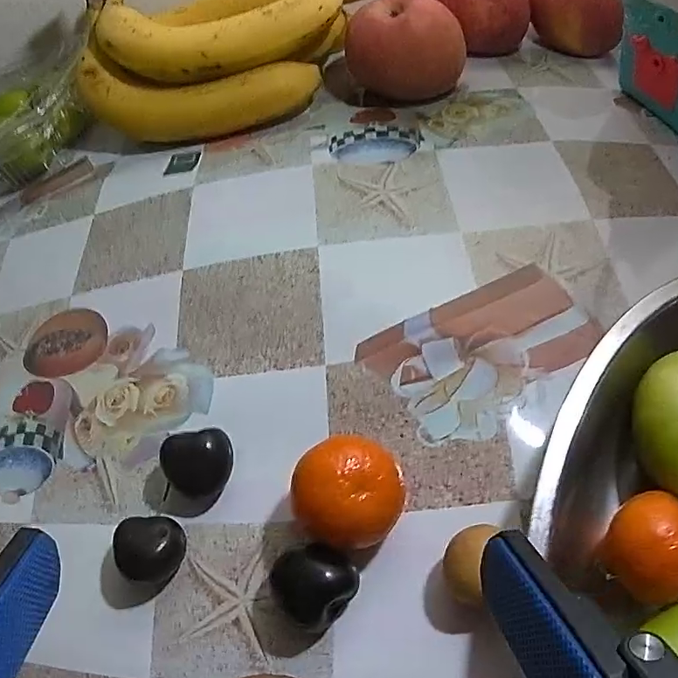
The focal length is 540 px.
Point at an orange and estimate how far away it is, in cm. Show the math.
Pixel: (348, 484)
Edges: (348, 434), (348, 549)
Span in pixels = 549 - 434 = 115 px
Physical span ≈ 3.6 cm
Depth = focal length * physical span / span in pixels = 540 * 3.6 / 115 = 16.9 cm
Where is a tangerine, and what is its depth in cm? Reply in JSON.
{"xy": [653, 543], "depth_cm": 12.1}
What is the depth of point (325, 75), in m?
0.325
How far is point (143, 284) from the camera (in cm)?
26.3
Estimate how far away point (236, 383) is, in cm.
22.2
